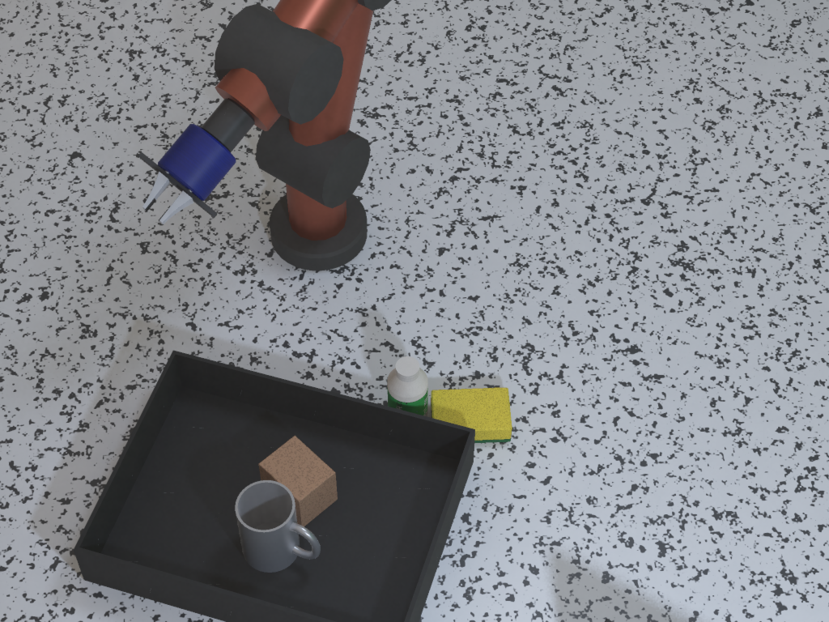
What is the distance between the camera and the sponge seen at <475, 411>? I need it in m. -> 2.02m
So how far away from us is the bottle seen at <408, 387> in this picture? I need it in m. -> 1.98m
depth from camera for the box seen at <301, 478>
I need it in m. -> 1.92m
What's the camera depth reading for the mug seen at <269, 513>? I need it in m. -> 1.94m
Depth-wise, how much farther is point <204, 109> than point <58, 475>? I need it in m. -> 0.38m
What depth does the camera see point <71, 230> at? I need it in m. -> 2.25m
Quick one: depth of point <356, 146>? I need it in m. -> 2.08m
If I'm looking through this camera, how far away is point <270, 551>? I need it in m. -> 1.88m
